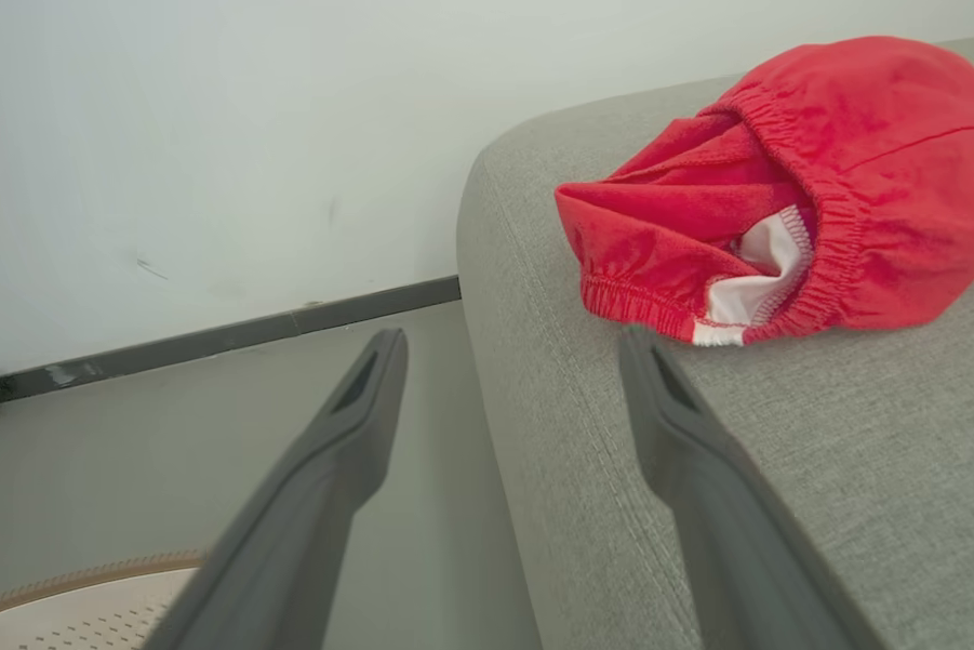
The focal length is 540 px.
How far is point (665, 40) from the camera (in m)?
0.689
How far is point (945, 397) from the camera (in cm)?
18.9
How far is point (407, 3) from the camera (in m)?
0.608
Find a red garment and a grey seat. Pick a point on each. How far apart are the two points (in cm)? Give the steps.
Red garment: at (816, 206), depth ≈ 19.8 cm
Grey seat: at (961, 441), depth ≈ 17.8 cm
Offset across the image ≈ 9.3 cm
Depth offset = 19.8 - 17.8 = 2.0 cm
Distance = √(offset across the image² + depth offset²) = √(9.3² + 2.0²) = 9.5 cm
